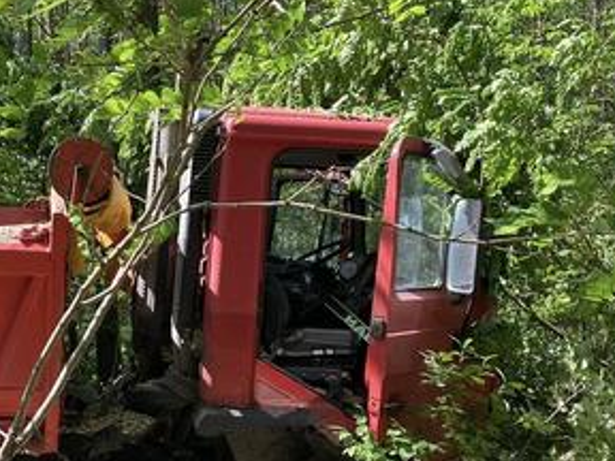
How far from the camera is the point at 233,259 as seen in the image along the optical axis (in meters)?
5.25

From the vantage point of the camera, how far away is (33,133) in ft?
28.2

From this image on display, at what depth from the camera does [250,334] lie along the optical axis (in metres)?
5.30

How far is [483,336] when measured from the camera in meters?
4.97

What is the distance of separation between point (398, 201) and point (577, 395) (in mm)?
1326

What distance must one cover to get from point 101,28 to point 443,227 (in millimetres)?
3301

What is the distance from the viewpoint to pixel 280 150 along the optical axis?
17.2ft

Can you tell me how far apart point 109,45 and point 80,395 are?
9.96 feet

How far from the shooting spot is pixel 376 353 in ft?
17.1

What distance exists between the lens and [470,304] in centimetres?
561

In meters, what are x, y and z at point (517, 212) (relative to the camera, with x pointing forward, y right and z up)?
(3.76, 0.65, 0.05)

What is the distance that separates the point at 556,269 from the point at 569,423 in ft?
1.85

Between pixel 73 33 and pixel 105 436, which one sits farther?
pixel 105 436

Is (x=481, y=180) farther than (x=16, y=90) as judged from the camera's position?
Yes

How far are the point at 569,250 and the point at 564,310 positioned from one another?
59cm

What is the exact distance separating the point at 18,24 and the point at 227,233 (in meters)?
3.12

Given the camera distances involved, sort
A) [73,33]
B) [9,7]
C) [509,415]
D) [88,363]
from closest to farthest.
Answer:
[9,7] → [73,33] → [509,415] → [88,363]

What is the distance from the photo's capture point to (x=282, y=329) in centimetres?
567

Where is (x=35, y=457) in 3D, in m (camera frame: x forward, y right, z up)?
(5.13, -1.24, -1.03)

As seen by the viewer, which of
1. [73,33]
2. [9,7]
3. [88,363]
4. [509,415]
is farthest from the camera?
[88,363]

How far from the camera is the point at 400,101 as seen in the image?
4.76 m

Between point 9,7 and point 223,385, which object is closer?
point 9,7

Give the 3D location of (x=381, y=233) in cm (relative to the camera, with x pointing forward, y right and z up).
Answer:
(530, 32, -2)
